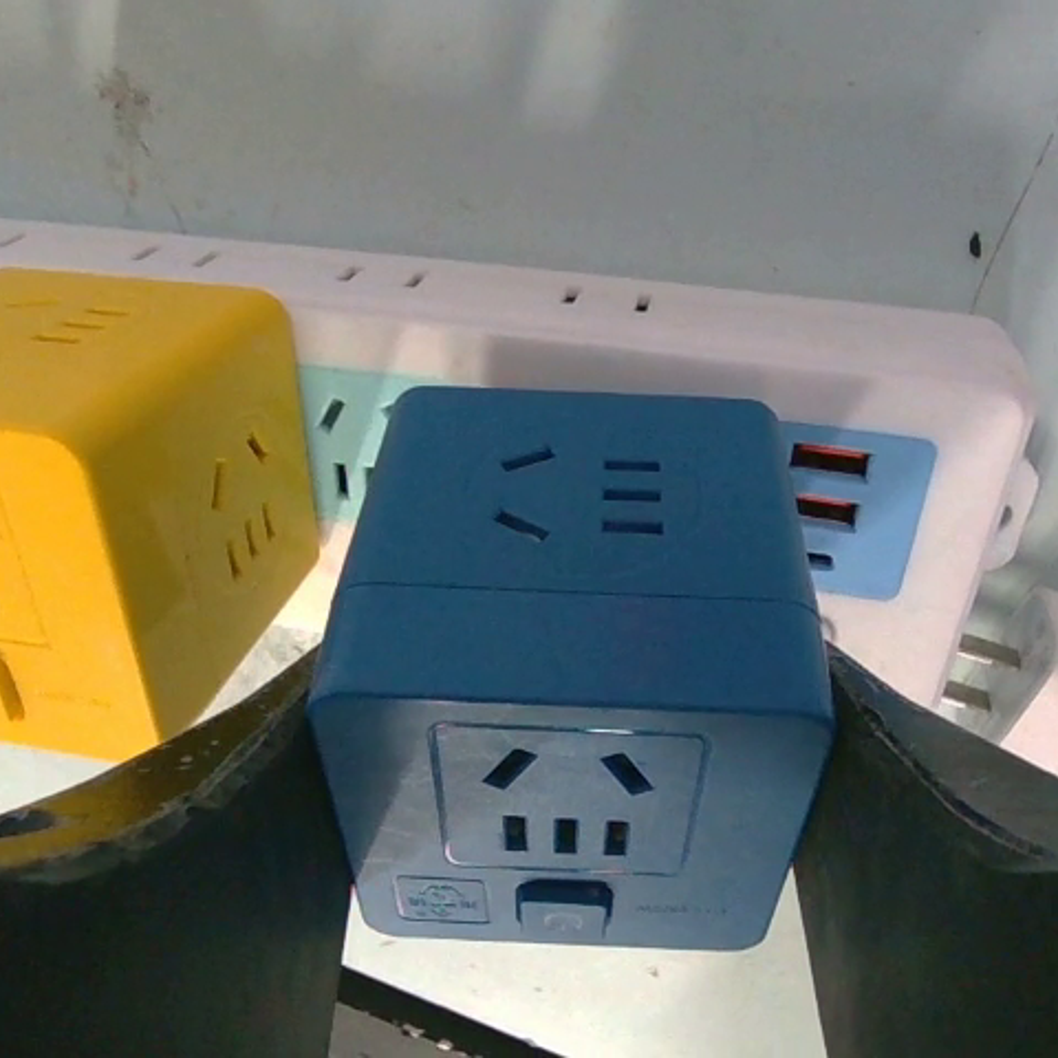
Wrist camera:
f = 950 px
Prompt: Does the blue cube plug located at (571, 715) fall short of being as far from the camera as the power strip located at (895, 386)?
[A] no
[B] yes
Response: B

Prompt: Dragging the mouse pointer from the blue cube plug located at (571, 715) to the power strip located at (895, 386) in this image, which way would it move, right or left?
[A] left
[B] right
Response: B

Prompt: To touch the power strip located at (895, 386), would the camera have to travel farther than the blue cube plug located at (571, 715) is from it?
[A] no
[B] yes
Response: B

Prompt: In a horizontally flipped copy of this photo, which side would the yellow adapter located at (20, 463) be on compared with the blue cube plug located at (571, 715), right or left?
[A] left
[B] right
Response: B

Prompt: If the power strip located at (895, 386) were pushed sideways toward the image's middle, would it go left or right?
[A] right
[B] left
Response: B

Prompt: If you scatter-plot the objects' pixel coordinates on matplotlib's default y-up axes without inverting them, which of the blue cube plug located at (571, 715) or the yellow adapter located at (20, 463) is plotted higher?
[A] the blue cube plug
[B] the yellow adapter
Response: A

